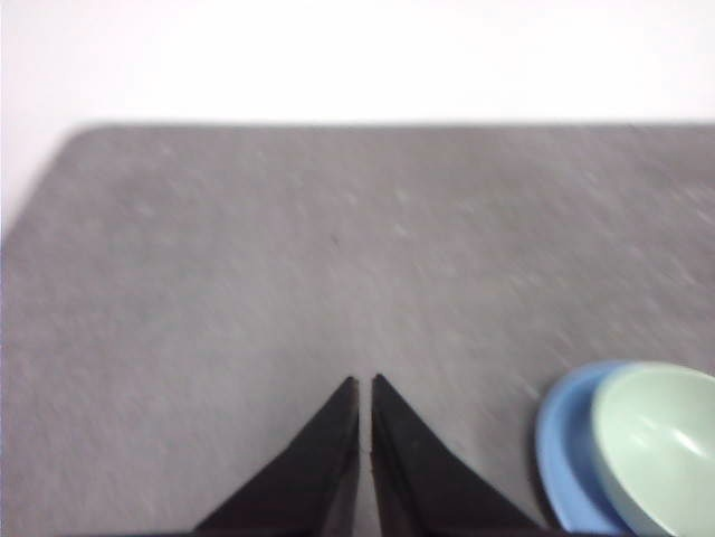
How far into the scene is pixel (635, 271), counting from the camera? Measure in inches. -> 21.6 in
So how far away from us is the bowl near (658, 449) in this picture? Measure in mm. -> 373 mm
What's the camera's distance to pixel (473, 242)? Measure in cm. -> 57.3 cm
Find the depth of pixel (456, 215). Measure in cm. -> 61.3 cm
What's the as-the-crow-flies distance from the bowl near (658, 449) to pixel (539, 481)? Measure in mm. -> 94 mm
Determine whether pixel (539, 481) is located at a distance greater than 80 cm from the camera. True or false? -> false
